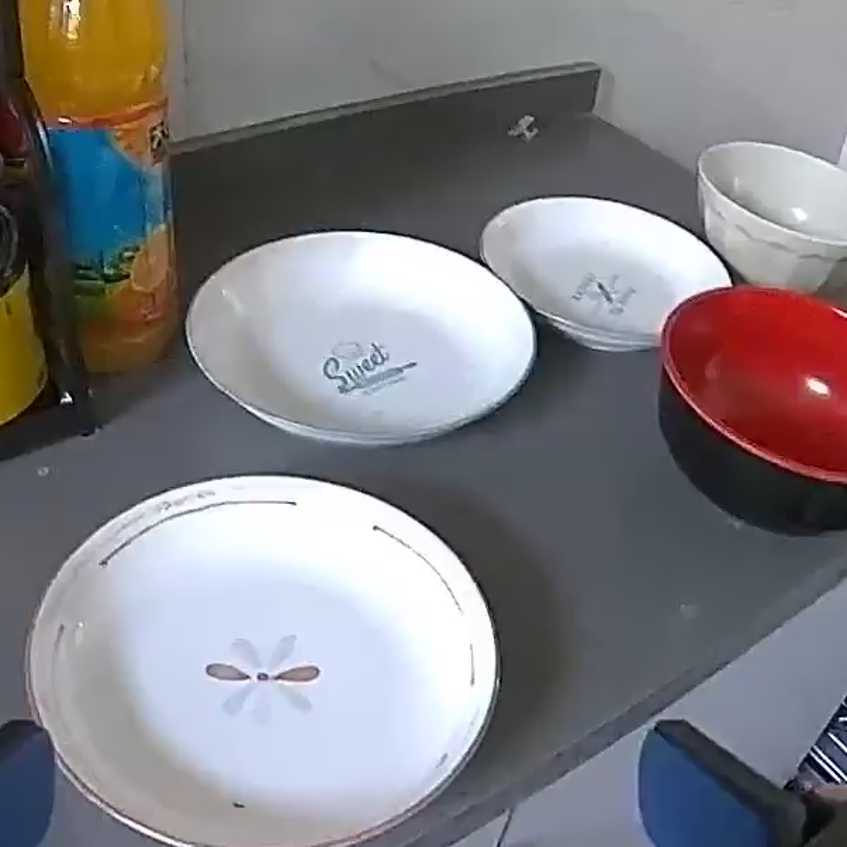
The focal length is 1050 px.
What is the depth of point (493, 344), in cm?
63.2
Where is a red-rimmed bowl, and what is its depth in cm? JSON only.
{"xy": [795, 414], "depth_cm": 59.2}
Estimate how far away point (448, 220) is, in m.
0.779
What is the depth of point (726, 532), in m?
0.556
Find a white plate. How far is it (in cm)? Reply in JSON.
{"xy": [263, 661], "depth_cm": 47.4}
